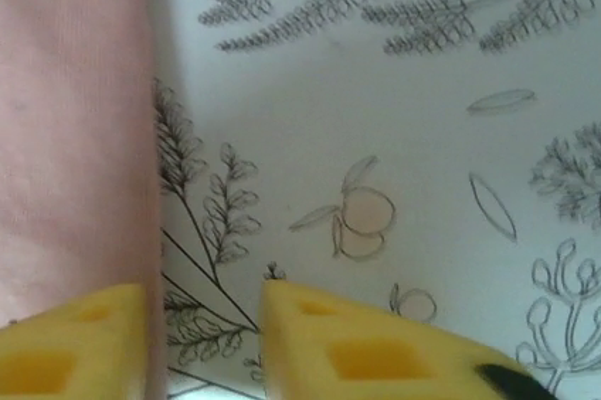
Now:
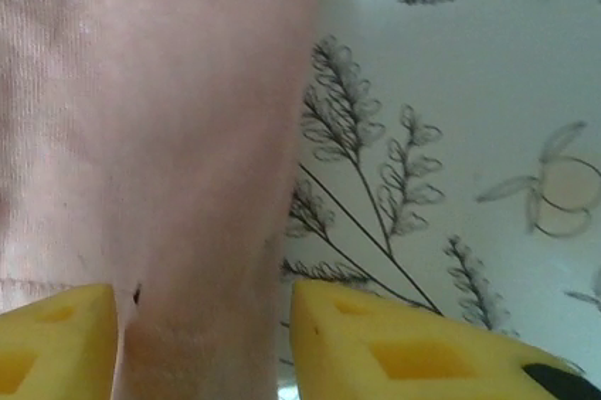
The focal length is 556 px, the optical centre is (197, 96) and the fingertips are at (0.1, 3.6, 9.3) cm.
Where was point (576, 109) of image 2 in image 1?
[369, 146]
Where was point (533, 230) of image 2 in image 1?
[338, 254]
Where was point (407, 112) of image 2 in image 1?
[226, 149]
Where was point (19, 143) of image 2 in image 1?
out of view
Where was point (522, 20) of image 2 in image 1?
[321, 66]
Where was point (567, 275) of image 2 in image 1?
[368, 294]
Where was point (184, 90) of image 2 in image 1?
[29, 134]
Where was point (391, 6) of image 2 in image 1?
[209, 52]
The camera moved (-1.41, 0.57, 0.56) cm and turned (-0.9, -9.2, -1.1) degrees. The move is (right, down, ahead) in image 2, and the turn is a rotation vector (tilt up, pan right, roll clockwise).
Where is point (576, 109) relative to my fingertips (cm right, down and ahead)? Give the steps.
Match in image 1: (369, 146)
Lens distortion: small
Corrected for the turn = (369, 146) rotated by (0.9, 9.2, 1.1) degrees = (472, 145)
Parallax in x = 472 - 576 = -104 px
Pixels from centre = 472 - 197 = 275 px
Depth = (focal length * move right - pixels from centre * move ahead) / parallax = (556 * (-1.41) - 275 * 0.56) / (-104) = (-783.96 - 154) / (-104) = -937.96 / (-104) = 9.0 cm
Right of the camera = (x - centre x) * depth / focal length = (576 - 197) * 9.0 / 556 = 6.1 cm
Down from the camera = (y - centre y) * depth / focal length = (109 - 96) * 9.0 / 556 = 0.2 cm
Offset = (right, down, depth) - fingertips = (6.1, 0.2, 9.0) - (0.1, 3.6, 9.3) = (6.0, -3.4, -0.3) cm
Between the fingers? no
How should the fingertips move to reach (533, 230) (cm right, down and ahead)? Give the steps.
Match in image 1: (338, 254)
Lens distortion: small
Corrected for the turn = (338, 254) rotated by (0.9, 9.2, 1.1) degrees = (434, 257)
Parallax in x = 434 - 533 = -99 px
Pixels from centre = 434 - 197 = 237 px
Depth = (focal length * move right - pixels from centre * move ahead) / parallax = (556 * (-1.41) - 237 * 0.56) / (-99) = (-783.96 - 132.72) / (-99) = -916.68 / (-99) = 9.3 cm
Right of the camera = (x - centre x) * depth / focal length = (533 - 197) * 9.3 / 556 = 5.6 cm
Down from the camera = (y - centre y) * depth / focal length = (230 - 96) * 9.3 / 556 = 2.2 cm
Offset = (right, down, depth) - fingertips = (5.6, 2.2, 9.3) - (0.1, 3.6, 9.3) = (5.5, -1.4, 0.0) cm
Between the fingers? no
